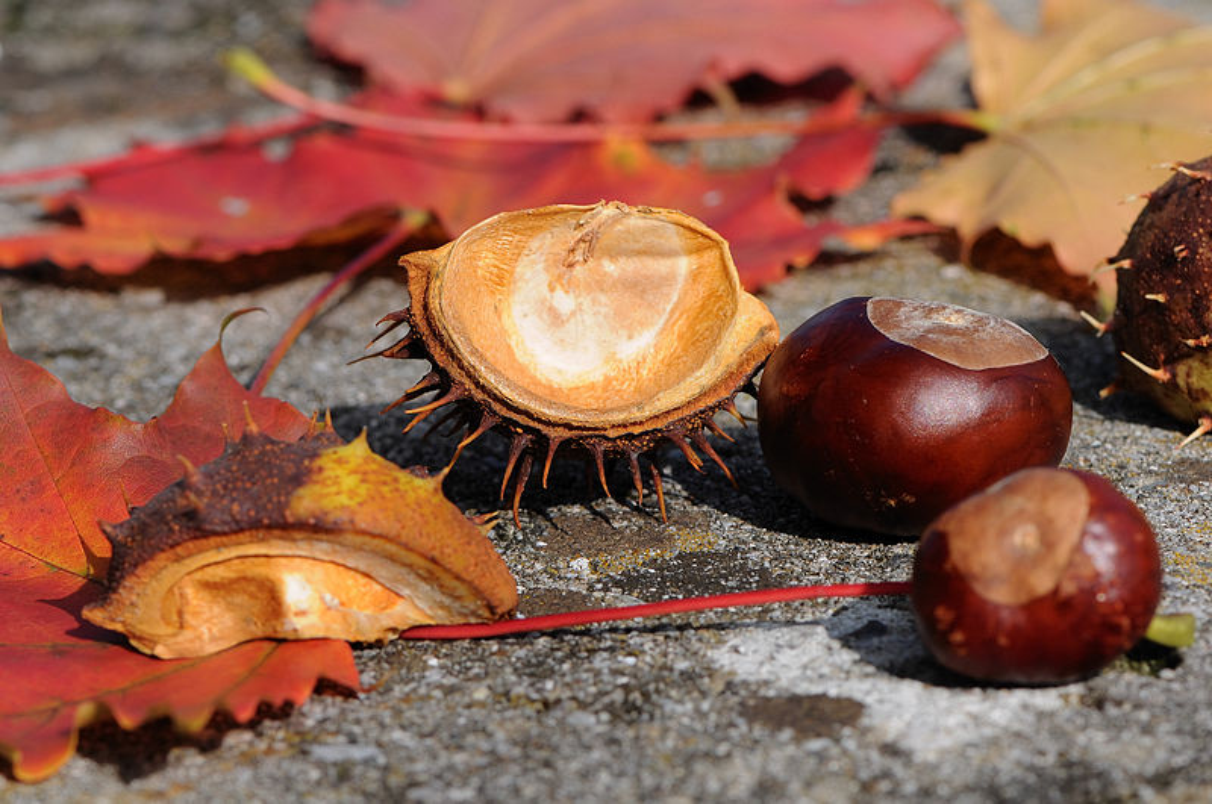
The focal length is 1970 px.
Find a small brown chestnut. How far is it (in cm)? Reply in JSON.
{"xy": [906, 411], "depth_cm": 22.2}
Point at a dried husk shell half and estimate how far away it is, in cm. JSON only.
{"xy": [296, 551], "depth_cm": 20.7}
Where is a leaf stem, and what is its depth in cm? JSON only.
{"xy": [655, 609], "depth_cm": 21.0}
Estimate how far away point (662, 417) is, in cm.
22.8
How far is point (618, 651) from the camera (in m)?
0.216
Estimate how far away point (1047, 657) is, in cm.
19.7
